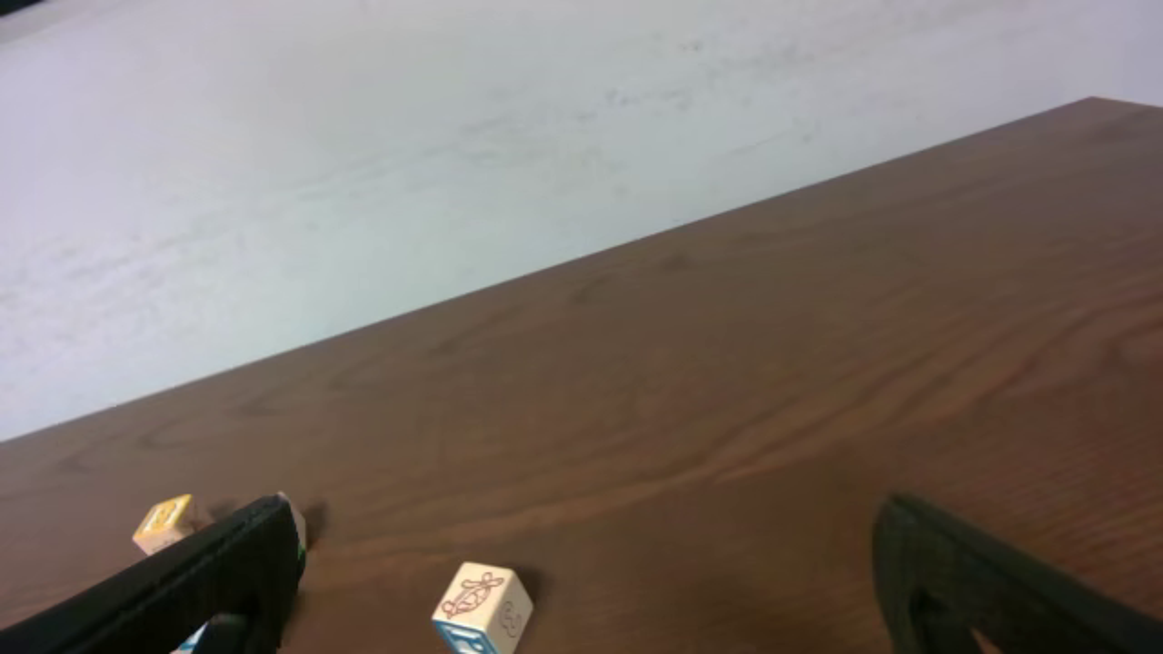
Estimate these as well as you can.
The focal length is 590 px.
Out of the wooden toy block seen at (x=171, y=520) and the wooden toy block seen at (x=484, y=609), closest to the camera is the wooden toy block seen at (x=484, y=609).
